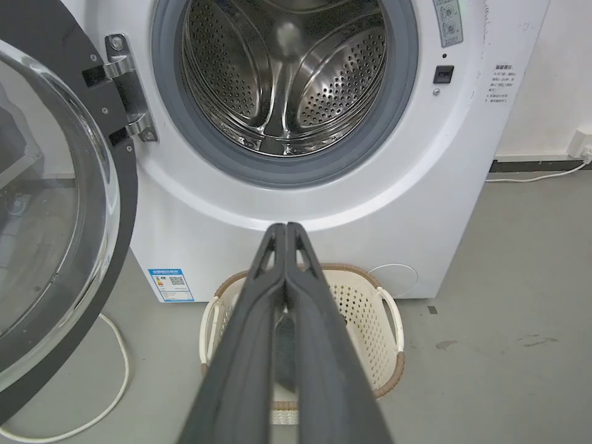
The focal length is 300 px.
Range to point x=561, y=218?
The range from the camera to point x=561, y=218 is 86.9 cm.

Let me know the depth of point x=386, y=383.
Point x=386, y=383 appears at a camera distance of 39.9 cm.

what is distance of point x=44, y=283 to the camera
From the lens, point x=44, y=283 is about 32.6 cm away.

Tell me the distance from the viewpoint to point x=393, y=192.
The camera sees point x=393, y=192 at a depth of 48.1 cm.

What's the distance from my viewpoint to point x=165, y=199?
The camera's distance to point x=165, y=199 comes out to 48.7 cm.

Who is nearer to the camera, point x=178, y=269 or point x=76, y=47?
Measured from the camera, the closer of point x=178, y=269 and point x=76, y=47 is point x=76, y=47.

